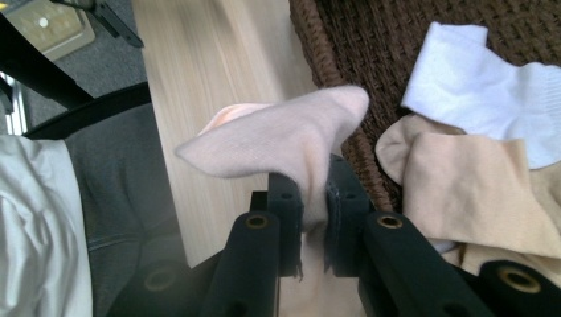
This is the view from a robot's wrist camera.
Please determine whether the white sock near [483, 79] is closer to the camera than the spot at [277, 155]. Format: JSON
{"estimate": false}
how far the white sock near [483, 79] from the beige sock near [476, 192]
Measure in centimetres. Format: JSON
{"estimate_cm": 10.0}
Could you estimate how far the beige sock near [476, 192] is from the camera in centimetres? Format: JSON
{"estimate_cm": 19.5}
what depth is the spot at [84, 69] at
Measure in centimetres. Format: JSON
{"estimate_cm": 117.6}
What is the depth value of the spot at [283, 196] in centimetres? Format: JSON
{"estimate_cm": 8.2}
Where along the depth axis is the spot at [259, 248], counting from the camera in centimetres? Format: JSON
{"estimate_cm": 6.1}
